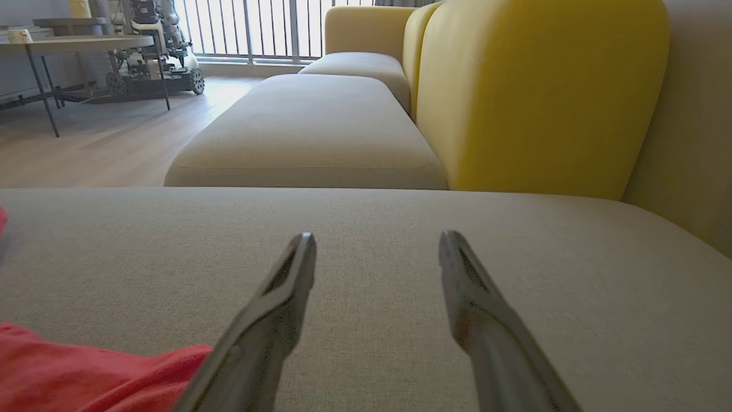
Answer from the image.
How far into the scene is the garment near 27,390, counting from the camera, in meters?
Roughly 0.194 m from the viewpoint.

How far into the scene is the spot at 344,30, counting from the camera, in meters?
Roughly 2.847 m from the viewpoint.

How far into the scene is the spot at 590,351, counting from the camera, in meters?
Roughly 0.266 m from the viewpoint.

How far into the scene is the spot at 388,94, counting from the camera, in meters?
Roughly 1.322 m from the viewpoint.

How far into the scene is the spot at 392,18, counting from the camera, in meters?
Roughly 2.717 m from the viewpoint.

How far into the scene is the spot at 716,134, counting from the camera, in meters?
Roughly 0.502 m from the viewpoint.

